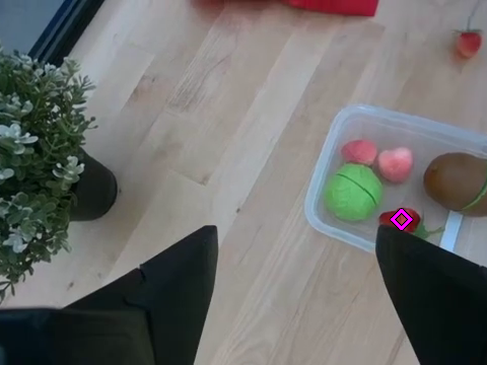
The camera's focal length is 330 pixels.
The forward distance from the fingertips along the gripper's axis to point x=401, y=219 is 166 mm.
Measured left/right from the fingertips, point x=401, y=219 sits 106 mm to the right.
